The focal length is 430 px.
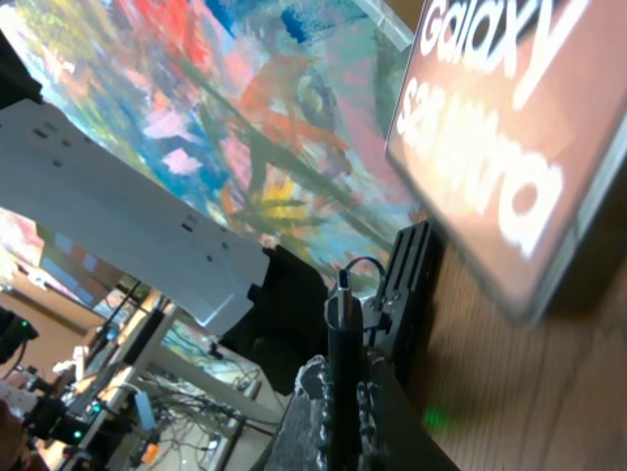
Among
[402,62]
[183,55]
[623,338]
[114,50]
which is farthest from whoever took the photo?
[114,50]

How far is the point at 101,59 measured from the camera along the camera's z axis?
1.07 metres

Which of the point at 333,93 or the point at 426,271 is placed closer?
the point at 426,271

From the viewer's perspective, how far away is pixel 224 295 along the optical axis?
305mm

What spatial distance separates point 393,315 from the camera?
40.9 cm

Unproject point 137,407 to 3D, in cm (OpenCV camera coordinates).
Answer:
(-53.4, 52.4, 131.3)

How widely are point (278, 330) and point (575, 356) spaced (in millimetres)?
205

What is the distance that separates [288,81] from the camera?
89.3 cm

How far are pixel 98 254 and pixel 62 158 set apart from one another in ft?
0.21

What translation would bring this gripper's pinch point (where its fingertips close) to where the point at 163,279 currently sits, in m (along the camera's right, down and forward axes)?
(-0.106, -0.004, 0.200)

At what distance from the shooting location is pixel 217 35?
878mm

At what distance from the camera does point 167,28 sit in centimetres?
91.2

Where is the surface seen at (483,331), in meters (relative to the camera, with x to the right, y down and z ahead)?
(0.142, 0.080, 0.346)

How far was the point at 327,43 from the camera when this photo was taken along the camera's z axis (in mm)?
789

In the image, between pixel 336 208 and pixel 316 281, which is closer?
pixel 316 281

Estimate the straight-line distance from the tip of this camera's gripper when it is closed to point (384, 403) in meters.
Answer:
0.03

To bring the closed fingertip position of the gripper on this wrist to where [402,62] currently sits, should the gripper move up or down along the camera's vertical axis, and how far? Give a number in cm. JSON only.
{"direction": "up", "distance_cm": 34.7}

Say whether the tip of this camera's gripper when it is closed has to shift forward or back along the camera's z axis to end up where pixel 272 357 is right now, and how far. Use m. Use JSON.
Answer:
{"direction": "forward", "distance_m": 0.220}

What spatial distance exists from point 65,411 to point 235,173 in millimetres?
804

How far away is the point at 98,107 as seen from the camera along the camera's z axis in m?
1.21

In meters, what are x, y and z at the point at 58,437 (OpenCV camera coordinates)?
(-0.679, 0.538, 1.154)

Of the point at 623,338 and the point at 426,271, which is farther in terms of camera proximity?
the point at 426,271

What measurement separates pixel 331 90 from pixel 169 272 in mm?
670

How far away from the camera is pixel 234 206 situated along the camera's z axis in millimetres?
1338

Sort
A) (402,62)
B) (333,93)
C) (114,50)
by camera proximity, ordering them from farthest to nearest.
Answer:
(114,50), (333,93), (402,62)

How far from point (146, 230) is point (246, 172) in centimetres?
91.9

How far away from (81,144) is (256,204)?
1.00m
